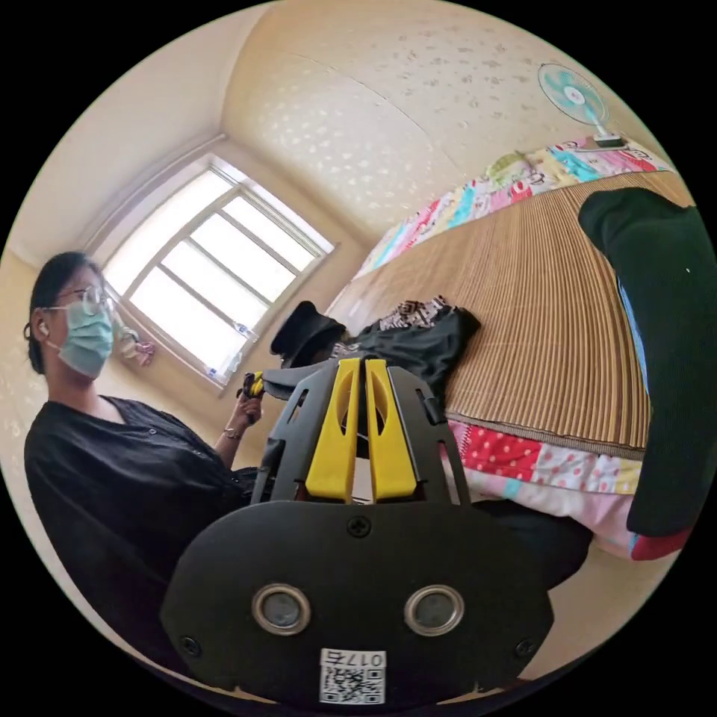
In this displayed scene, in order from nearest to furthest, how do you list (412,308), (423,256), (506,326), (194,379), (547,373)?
1. (547,373)
2. (506,326)
3. (412,308)
4. (423,256)
5. (194,379)

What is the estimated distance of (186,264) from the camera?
1607mm

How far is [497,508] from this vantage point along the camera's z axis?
226 millimetres

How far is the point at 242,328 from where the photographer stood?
1890 millimetres

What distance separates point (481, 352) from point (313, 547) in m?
0.418

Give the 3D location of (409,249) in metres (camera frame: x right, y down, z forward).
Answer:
(0.286, -0.680, 1.074)

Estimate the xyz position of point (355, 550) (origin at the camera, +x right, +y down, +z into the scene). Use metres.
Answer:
(-0.001, 0.044, 0.040)

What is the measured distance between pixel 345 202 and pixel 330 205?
227mm

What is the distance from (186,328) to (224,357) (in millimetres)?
518

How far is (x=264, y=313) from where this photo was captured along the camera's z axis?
1.989m

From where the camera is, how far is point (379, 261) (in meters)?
1.411

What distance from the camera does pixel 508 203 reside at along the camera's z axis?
0.574 m

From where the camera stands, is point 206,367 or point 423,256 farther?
point 206,367

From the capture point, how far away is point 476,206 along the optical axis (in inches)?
30.79

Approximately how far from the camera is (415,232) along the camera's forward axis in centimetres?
121.5

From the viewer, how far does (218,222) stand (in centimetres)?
171.7

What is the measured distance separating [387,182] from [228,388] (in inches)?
94.87

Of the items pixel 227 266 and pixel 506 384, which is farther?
pixel 227 266

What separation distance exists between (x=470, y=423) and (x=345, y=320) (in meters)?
0.971

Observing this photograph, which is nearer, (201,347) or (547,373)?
(547,373)

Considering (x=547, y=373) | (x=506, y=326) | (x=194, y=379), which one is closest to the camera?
(x=547, y=373)

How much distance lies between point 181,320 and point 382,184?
2.318 m

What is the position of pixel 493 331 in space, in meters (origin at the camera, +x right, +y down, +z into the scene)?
(0.270, -0.072, 0.369)
